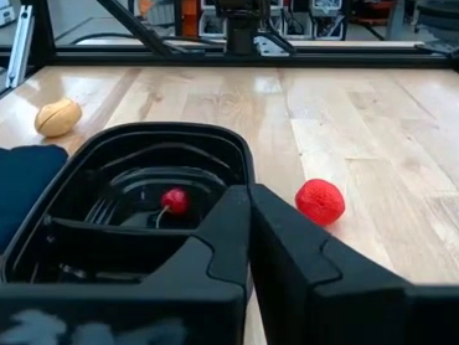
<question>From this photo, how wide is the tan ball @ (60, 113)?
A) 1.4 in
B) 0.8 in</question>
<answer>A) 1.4 in</answer>
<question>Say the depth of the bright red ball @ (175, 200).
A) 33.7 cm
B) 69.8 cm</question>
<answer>A) 33.7 cm</answer>
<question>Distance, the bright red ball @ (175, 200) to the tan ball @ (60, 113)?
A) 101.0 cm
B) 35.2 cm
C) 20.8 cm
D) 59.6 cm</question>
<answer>C) 20.8 cm</answer>
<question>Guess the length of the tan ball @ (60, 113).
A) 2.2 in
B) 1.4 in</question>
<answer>A) 2.2 in</answer>
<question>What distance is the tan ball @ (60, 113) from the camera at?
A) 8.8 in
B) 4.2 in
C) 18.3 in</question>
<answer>C) 18.3 in</answer>
